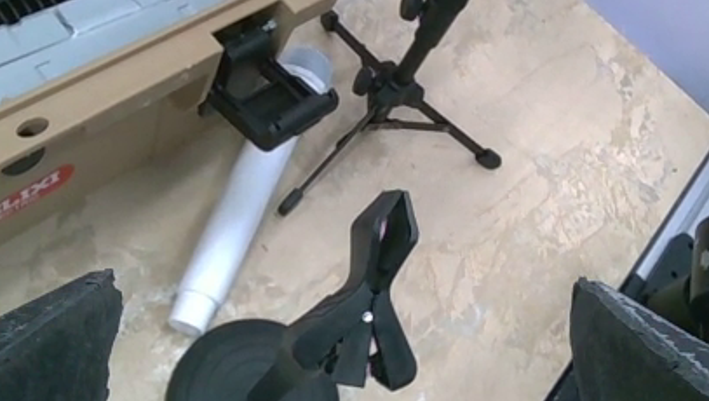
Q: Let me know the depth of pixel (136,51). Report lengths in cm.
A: about 36.7 centimeters
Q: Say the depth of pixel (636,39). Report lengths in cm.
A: about 80.1 centimeters
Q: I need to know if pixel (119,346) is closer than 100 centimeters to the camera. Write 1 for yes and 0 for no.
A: 1
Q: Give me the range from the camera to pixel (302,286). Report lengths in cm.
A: about 53.2 centimeters
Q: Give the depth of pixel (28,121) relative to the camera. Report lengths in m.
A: about 0.336 meters
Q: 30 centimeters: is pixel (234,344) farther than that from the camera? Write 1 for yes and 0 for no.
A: 1
